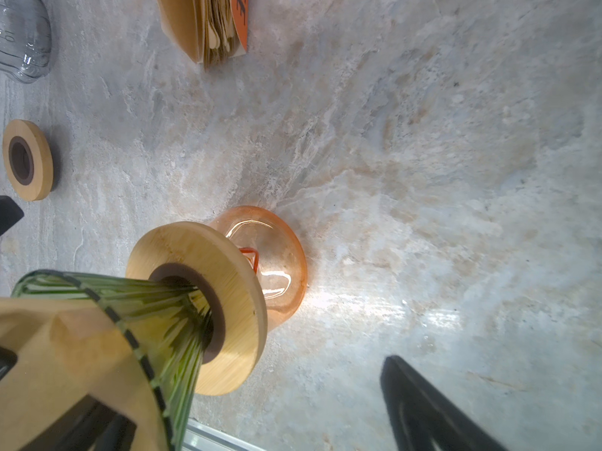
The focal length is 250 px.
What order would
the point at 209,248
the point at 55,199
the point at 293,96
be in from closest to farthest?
the point at 209,248 → the point at 293,96 → the point at 55,199

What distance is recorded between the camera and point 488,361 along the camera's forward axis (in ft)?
0.638

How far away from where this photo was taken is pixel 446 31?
16.9 cm

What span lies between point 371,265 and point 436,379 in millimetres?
92

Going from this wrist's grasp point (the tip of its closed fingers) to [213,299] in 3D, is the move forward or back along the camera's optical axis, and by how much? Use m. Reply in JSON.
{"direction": "forward", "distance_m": 0.037}

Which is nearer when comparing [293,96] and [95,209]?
[293,96]

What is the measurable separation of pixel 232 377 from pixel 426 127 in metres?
0.189

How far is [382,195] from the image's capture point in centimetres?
19.5

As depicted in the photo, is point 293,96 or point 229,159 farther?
point 229,159

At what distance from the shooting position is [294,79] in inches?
7.80

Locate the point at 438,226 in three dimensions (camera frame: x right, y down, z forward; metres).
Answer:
(0.092, 0.001, 0.189)

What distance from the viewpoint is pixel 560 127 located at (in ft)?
0.537

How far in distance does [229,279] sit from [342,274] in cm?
11.3

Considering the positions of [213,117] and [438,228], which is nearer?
[438,228]

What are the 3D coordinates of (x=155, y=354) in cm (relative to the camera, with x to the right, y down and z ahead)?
(-4.9, 4.1, 7.9)

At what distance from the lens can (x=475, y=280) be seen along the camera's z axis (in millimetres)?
188

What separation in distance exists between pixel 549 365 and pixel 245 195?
0.781 ft

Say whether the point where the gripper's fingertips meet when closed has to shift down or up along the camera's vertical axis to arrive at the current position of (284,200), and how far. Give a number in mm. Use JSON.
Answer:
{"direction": "up", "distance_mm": 70}

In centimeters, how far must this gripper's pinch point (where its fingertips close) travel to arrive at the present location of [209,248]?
6.1

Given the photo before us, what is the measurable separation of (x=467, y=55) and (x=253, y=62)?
14.6 cm

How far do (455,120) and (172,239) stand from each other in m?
0.187

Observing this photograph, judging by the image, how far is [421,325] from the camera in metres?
0.203

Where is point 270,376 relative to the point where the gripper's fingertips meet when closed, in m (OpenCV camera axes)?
(-0.018, 0.093, 0.161)

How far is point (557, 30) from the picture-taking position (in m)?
0.157

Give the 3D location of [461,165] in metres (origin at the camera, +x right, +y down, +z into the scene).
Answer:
(0.101, -0.036, 0.179)

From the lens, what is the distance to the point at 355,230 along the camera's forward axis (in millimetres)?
205

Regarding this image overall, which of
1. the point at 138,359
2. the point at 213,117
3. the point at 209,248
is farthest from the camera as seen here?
the point at 213,117
